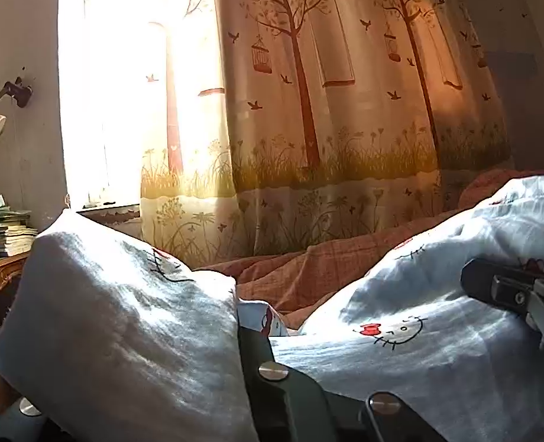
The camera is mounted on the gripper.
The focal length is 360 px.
Would pixel (222, 378) be more than 5.7 centimeters from the camera in this shot?
A) Yes
B) No
A
What's the distance to pixel (206, 122) from the camera position?
A) 112.8 centimeters
B) 60.6 centimeters
C) 32.5 centimeters
D) 17.5 centimeters
A
What's the depth of pixel (196, 234) in this frame?
A) 81.4 centimeters
B) 117.7 centimeters
C) 56.4 centimeters
D) 39.0 centimeters
B
